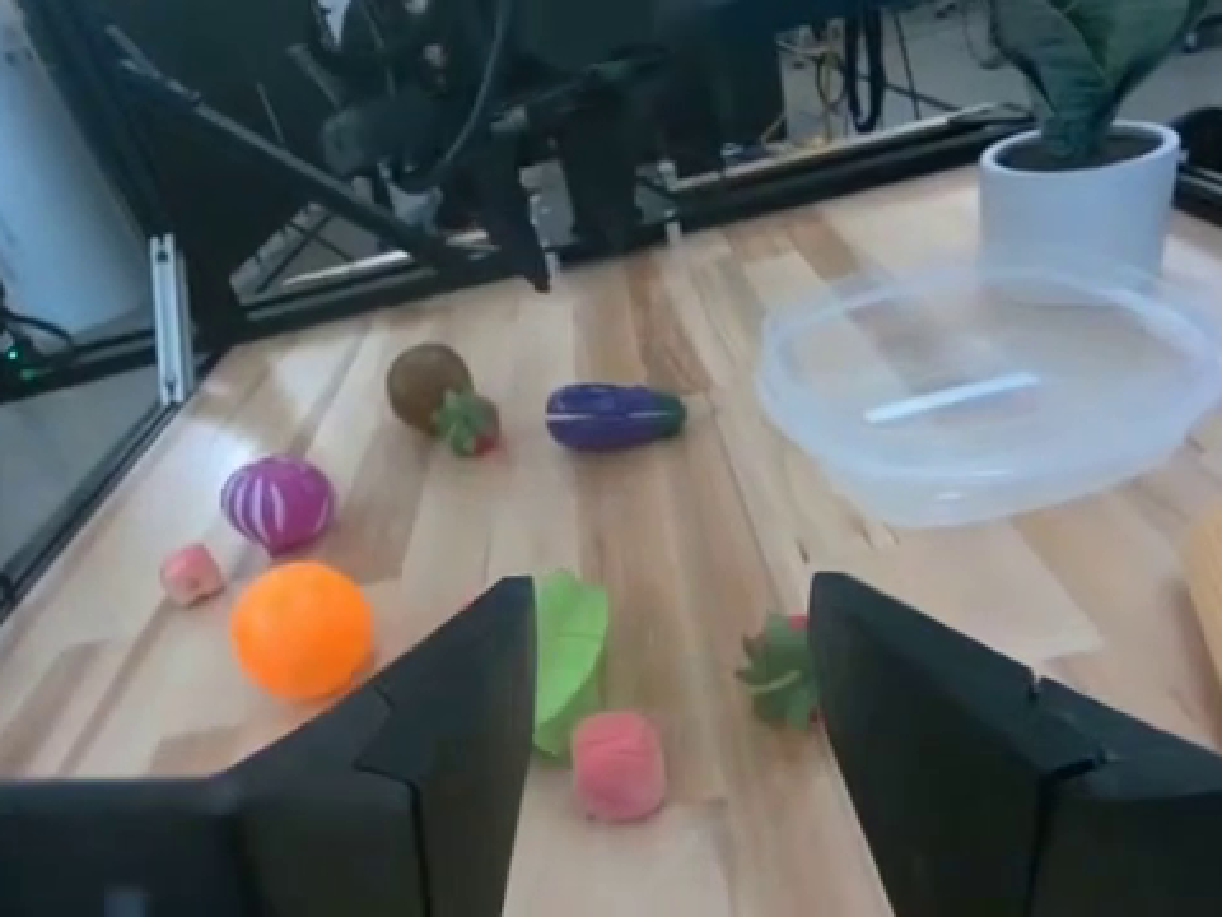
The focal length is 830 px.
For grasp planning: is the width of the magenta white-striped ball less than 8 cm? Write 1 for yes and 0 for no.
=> 1
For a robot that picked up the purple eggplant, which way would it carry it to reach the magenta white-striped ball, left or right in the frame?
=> left
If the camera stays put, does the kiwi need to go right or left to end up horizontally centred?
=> right
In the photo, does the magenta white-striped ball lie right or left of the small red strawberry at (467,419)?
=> left
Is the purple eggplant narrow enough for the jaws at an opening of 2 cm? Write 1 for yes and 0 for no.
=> 0
